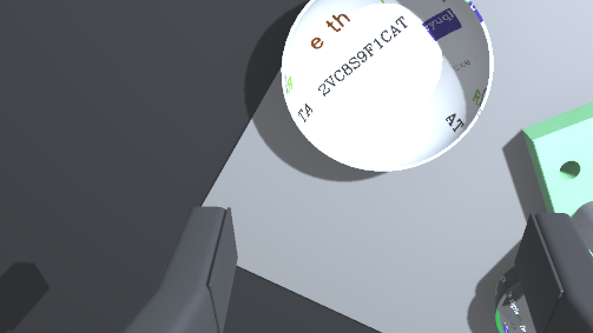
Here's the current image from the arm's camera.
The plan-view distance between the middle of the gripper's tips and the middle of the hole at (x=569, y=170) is 111 millimetres.
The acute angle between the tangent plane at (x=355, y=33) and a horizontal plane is 0°.
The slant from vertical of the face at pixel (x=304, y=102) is 39°.
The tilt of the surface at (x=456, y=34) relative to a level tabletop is 42°.
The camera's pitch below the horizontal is 65°.
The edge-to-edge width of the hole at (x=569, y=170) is 10 millimetres.
